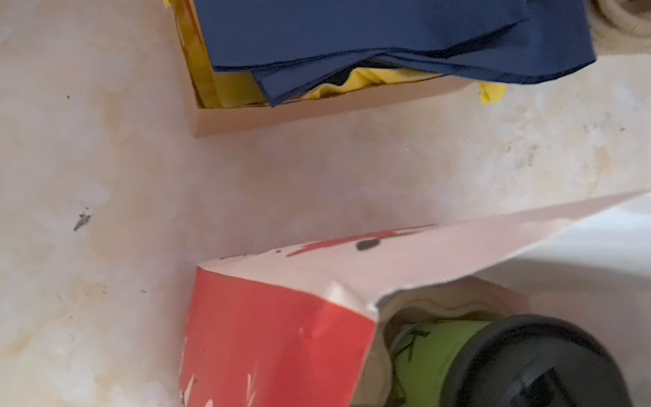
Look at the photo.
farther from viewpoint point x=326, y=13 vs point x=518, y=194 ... Point x=518, y=194.
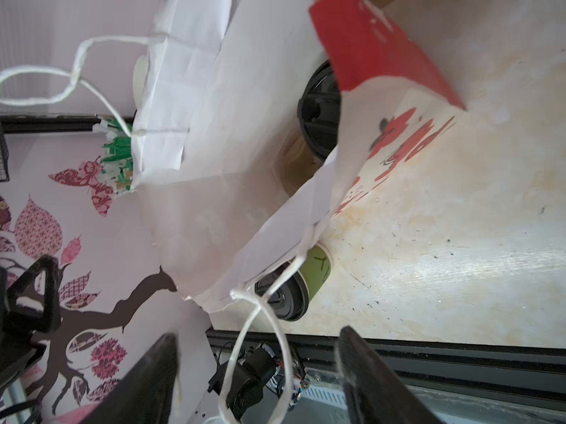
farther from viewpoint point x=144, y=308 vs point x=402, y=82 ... Point x=144, y=308.
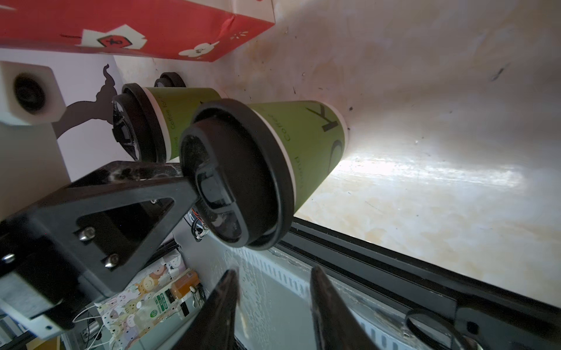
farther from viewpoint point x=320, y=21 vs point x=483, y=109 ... Point x=320, y=21.
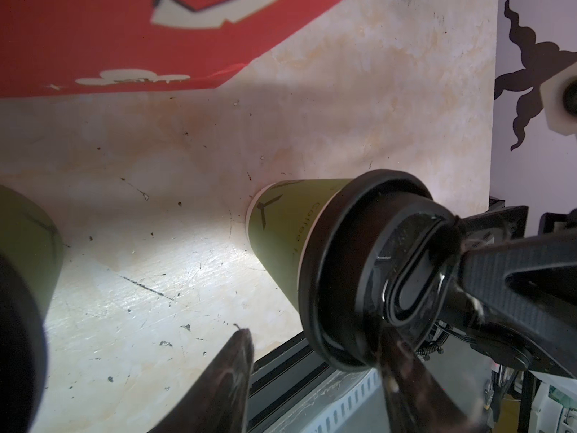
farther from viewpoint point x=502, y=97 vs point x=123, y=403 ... Point x=502, y=97.
